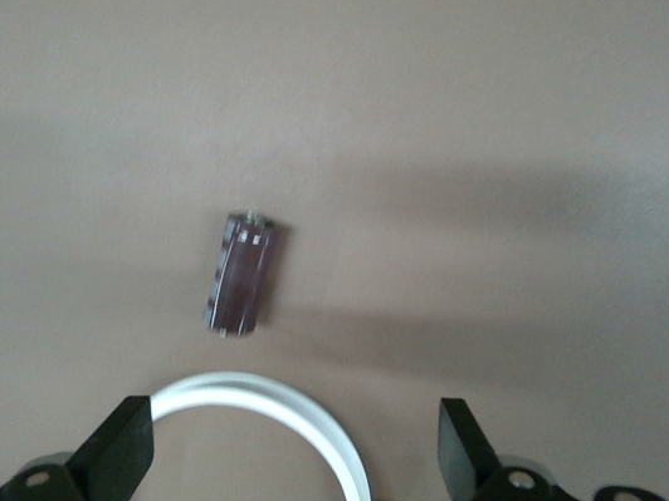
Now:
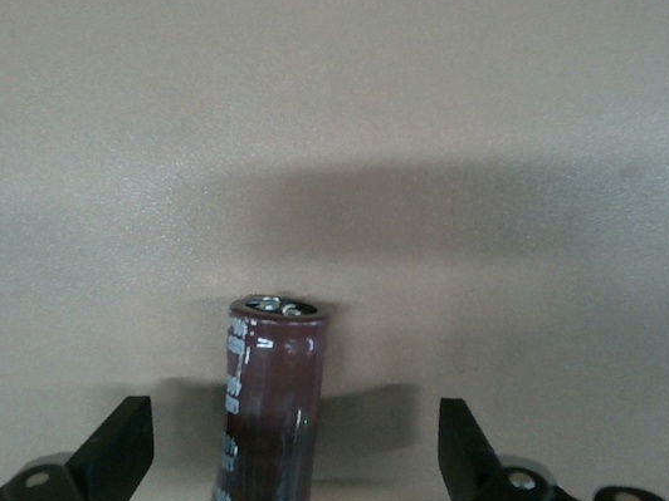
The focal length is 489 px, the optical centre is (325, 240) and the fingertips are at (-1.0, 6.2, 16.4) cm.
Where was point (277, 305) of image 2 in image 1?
[253, 221]
